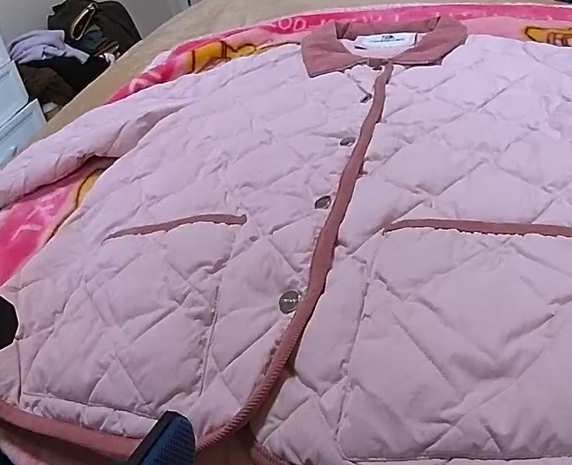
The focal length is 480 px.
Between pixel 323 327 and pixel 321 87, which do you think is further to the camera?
pixel 321 87

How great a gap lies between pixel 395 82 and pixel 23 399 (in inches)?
19.33

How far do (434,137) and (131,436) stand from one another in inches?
13.27

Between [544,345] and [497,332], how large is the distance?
0.98 inches

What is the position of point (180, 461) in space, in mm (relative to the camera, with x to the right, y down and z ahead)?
(-27, 53, 101)

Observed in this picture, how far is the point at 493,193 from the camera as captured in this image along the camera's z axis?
0.31m

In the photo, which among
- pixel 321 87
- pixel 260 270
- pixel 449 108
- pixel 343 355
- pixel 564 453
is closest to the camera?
pixel 564 453

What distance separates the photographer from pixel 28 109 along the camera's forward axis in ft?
5.29

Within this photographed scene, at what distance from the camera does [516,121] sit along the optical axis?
0.39 meters

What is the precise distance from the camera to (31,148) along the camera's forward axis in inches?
26.71

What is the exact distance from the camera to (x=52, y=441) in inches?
10.79

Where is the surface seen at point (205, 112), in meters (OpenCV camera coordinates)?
(-0.103, -0.148, 0.570)

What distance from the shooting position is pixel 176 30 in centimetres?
129.6

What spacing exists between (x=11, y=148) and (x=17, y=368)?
1551mm

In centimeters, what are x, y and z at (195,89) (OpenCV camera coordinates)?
(-13.3, -20.1, 64.1)

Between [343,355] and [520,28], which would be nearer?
[343,355]

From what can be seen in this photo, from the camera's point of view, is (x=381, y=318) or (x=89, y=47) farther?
(x=89, y=47)

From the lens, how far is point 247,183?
407 mm

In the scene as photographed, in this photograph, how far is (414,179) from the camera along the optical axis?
351 mm

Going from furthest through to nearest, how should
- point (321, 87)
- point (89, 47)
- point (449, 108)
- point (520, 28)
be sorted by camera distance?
point (89, 47) → point (520, 28) → point (321, 87) → point (449, 108)

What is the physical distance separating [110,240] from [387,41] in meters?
0.49

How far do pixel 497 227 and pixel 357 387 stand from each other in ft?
0.47

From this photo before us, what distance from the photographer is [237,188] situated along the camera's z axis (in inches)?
15.97
